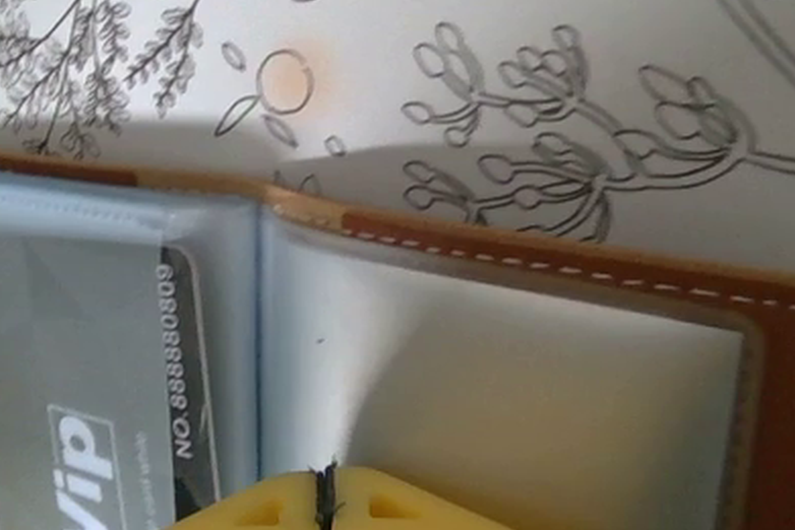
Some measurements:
Question: For a narrow frame that holds only half the photo, right or left, which half should go in so the dark grey credit card located at [196, 478] is excluded? Answer in JSON.
Answer: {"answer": "right"}

Question: If a spotlight crossed the photo starting at the right edge, would it light the card holder located at [710, 431] before or after lighting the centre? Answer in JSON.
Answer: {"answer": "before"}

